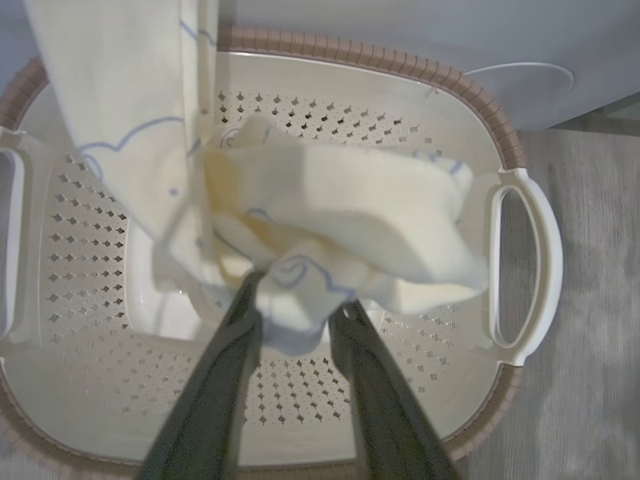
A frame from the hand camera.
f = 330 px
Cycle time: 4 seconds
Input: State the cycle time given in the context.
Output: 4 seconds
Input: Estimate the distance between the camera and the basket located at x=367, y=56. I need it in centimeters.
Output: 17.5
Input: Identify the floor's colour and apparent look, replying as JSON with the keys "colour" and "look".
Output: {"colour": "grey", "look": "wood grain"}
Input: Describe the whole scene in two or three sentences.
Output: A dark two-fingered gripper holds a cream cloth with blue line patterns above an off-white plastic basket. The basket has a perforated body, a light brown rim and a handle on each side. It stands on a grey wood-look floor.
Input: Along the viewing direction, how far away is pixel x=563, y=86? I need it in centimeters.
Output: 23.0
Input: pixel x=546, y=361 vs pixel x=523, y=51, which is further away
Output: pixel x=546, y=361
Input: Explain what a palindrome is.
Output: A palindrome is a word or phrase that reads the same forwards and backwards.
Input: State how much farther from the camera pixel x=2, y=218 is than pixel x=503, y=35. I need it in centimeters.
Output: 10.5
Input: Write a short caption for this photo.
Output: Gripper holding patterned cloth over basket
